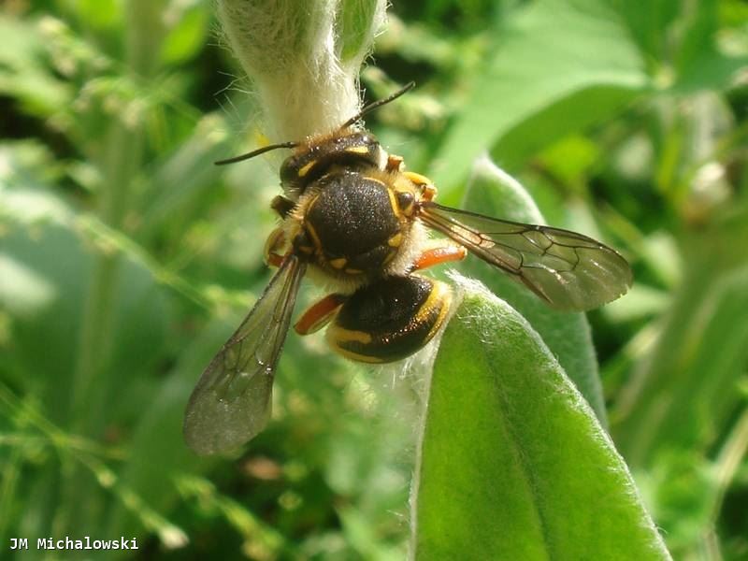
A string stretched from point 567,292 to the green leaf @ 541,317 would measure 0.2cm.
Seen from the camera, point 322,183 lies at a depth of 6.6cm.
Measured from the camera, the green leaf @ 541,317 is 6.7cm away.
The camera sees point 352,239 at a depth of 6.6cm.
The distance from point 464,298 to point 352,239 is 1.2cm.
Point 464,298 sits 5.5cm from the camera.
